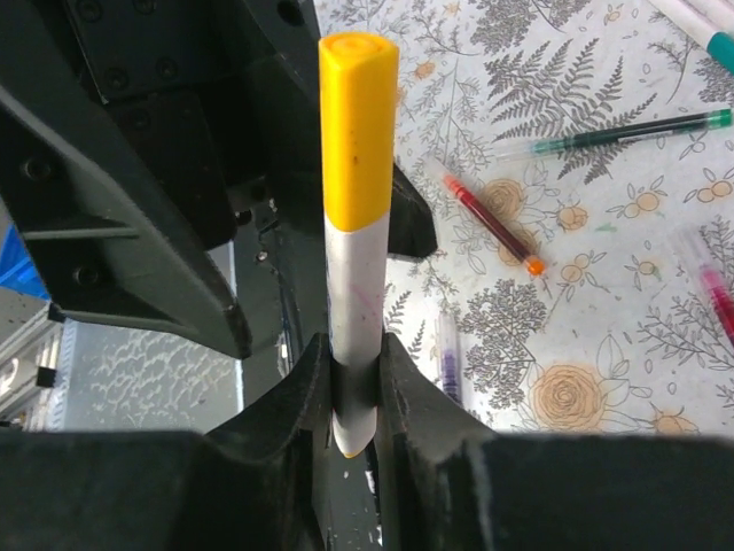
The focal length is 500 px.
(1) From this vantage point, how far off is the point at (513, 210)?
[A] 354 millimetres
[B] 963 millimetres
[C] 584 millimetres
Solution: [A]
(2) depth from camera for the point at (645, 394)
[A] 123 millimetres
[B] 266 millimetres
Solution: [B]
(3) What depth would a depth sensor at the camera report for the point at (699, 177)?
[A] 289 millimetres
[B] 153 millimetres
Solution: [A]
